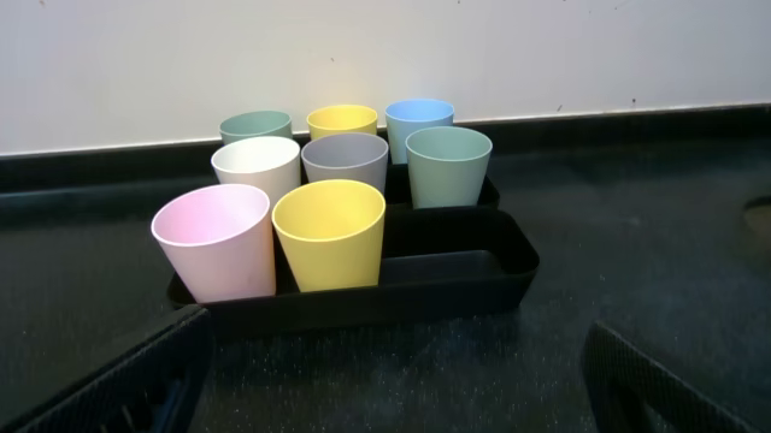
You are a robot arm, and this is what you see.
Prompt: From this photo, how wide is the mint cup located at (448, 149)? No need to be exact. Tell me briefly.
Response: Probably around 67 millimeters.

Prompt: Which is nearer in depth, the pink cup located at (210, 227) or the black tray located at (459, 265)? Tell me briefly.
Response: That's the pink cup.

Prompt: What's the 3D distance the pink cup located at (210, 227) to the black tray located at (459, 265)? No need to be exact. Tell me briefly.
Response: It's about 202 millimeters.

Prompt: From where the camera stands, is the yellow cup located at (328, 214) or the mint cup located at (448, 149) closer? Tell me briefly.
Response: The yellow cup, I think.

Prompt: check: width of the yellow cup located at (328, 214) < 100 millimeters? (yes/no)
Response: yes

